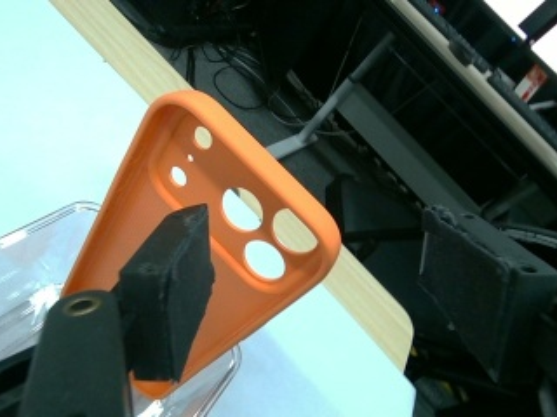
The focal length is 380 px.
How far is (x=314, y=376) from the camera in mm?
270

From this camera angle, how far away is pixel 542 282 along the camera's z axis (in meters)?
0.065

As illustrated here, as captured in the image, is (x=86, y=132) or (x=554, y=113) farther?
(x=554, y=113)

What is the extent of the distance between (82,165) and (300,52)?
1.408 m

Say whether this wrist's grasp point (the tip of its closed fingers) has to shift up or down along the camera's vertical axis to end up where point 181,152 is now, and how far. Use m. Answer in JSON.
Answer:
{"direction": "up", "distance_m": 0.026}

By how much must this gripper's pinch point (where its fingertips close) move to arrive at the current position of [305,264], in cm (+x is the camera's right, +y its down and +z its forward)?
(-0.2, 1.2, 0.9)

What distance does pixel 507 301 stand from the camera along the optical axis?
67 mm

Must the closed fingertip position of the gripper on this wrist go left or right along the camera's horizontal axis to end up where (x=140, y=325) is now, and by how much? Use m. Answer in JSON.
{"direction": "left", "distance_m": 0.035}

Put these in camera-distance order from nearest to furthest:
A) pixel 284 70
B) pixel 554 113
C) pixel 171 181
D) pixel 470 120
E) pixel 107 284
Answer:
pixel 171 181 < pixel 107 284 < pixel 554 113 < pixel 470 120 < pixel 284 70

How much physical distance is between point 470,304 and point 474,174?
166.1 centimetres

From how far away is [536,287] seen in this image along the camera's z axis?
0.065 meters

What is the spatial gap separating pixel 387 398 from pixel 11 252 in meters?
0.275

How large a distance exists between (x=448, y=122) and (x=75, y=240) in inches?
62.67

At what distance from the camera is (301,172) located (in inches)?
62.79

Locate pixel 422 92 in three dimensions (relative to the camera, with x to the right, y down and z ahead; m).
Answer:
(0.580, -0.468, 1.511)

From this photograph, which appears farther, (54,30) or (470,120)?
(470,120)

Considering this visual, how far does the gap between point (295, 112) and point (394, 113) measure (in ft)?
1.647

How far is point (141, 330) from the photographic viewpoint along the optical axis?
0.068 m

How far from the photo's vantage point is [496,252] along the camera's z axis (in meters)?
0.072

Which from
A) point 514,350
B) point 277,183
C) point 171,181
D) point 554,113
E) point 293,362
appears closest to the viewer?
point 514,350

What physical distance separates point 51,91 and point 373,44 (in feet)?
4.963

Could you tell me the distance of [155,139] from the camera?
0.412 feet

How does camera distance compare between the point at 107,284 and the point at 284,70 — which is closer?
the point at 107,284

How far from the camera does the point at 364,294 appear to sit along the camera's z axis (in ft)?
1.264

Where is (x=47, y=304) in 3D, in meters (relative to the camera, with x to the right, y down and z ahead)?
(-0.121, 0.051, 0.200)

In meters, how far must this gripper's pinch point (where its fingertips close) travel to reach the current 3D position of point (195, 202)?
0.047

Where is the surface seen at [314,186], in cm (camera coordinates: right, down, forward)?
(15.0, -9.2, 158.8)
